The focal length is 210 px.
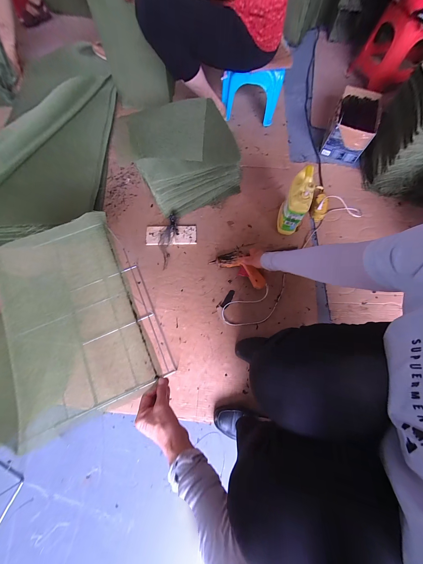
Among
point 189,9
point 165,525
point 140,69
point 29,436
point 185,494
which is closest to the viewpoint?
point 185,494

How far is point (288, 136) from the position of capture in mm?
1056

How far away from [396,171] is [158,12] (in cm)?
103.9

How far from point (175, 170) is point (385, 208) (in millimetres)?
883

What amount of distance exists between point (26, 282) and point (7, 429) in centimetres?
40.9

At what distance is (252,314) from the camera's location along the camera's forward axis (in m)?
0.728

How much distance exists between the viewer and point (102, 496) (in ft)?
1.822

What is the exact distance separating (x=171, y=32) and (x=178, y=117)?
35.6 centimetres

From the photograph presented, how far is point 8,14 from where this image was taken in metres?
0.906

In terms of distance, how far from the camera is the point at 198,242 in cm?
81.7

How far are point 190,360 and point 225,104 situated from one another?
118.2cm

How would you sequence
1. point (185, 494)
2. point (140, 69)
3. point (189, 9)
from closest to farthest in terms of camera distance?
point (185, 494), point (189, 9), point (140, 69)

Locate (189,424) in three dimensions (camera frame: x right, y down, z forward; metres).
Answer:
(-0.066, 0.431, 0.621)

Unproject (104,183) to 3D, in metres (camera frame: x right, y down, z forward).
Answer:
(-0.470, -0.436, 0.905)

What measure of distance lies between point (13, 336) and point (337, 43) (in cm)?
219.6

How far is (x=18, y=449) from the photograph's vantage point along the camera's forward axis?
0.360 m

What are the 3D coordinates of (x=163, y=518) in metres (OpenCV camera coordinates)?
(-0.128, 0.629, 0.542)

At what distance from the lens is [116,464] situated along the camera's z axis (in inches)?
22.75

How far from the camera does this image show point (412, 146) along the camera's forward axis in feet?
2.458

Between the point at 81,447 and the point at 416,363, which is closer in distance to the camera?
the point at 416,363

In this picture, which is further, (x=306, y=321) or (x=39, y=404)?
(x=306, y=321)

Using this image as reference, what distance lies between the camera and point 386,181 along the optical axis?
2.871ft

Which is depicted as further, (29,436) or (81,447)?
(81,447)
